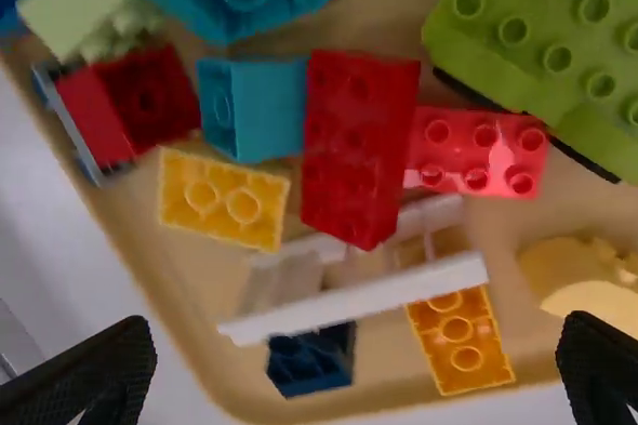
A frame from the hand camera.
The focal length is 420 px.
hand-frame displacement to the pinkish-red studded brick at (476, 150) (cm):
right: 4.2 / up: 1.8 / forward: 6.9
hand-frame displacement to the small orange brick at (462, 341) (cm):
right: 4.2 / down: 5.8 / forward: 5.4
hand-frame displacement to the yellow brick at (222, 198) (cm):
left: 4.9 / up: 0.1 / forward: 6.6
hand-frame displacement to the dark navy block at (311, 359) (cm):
left: 1.7 / down: 5.9 / forward: 4.5
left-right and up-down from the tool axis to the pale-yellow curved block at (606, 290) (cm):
right: 8.9 / down: 2.7
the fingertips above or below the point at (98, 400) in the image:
above
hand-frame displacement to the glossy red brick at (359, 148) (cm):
right: 0.1 / up: 2.4 / forward: 5.6
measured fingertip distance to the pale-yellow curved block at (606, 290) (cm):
10.5
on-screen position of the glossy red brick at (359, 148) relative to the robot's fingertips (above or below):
above
